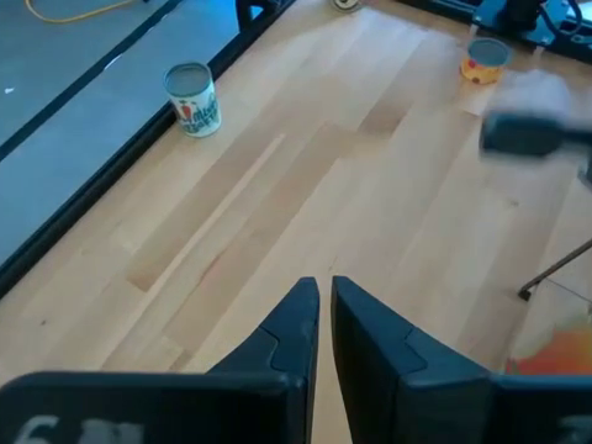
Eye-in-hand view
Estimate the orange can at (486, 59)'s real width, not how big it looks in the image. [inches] 2.2 inches
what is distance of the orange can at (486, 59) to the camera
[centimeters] 59.7 centimeters
